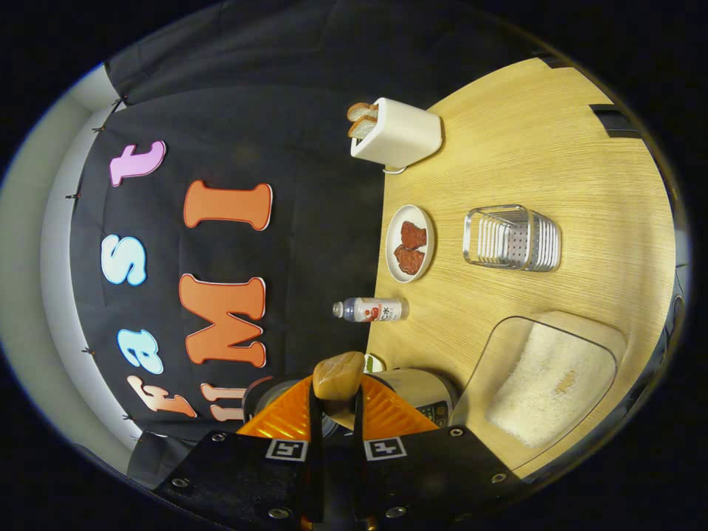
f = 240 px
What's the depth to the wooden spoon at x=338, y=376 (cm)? 10.6 cm.
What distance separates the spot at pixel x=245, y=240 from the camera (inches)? 26.8 in.
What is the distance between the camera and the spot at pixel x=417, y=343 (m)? 0.540 m.
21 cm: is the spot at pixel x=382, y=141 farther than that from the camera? Yes.
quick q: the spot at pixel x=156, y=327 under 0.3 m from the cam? No.
